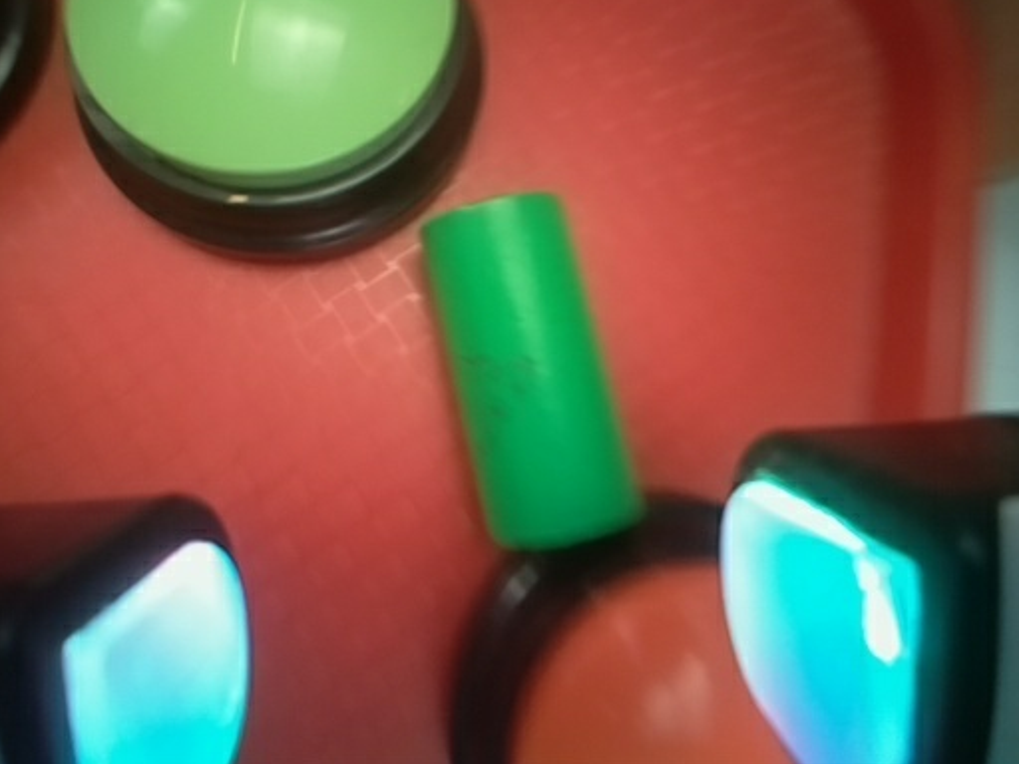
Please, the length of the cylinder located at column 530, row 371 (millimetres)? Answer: roughly 62 mm
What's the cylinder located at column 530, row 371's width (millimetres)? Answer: roughly 27 mm
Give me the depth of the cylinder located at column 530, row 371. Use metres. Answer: roughly 0.115 m
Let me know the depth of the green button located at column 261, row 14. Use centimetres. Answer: roughly 11.3 cm
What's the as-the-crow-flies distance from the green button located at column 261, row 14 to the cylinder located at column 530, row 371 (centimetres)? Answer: roughly 7.8 cm
